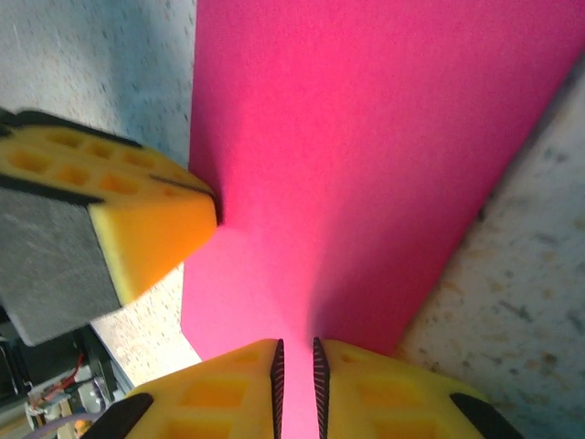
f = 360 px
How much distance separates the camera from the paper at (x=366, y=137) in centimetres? 7.4 cm.
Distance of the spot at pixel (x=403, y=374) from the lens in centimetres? 6.9 cm.
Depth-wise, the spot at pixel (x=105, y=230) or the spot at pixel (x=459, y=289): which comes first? The spot at pixel (x=459, y=289).
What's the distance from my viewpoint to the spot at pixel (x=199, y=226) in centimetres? 11.8 cm.
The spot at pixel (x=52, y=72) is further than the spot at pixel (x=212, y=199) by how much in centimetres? 11.6 cm.
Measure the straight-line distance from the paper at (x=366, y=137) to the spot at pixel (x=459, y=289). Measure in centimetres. 3.5 cm.
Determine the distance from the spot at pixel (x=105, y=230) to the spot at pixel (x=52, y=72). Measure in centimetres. 21.5 cm.
